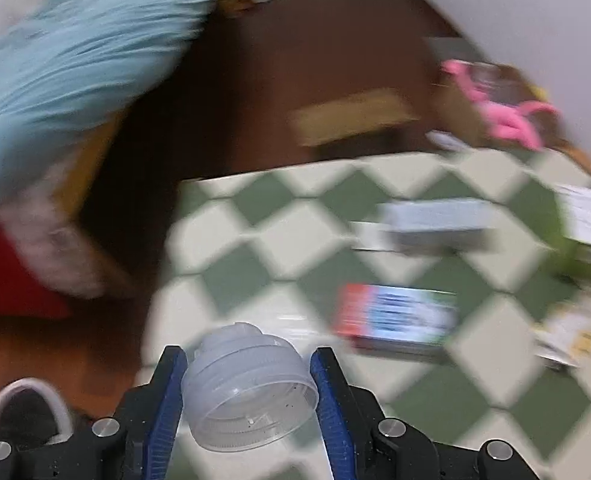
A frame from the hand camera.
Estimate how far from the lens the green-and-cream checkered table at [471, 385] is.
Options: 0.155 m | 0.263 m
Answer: 0.263 m
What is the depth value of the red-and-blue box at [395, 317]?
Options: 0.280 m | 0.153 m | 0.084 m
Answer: 0.280 m
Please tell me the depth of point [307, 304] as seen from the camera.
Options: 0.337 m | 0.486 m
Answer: 0.337 m
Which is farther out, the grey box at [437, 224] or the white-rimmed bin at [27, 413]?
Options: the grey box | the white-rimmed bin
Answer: the white-rimmed bin
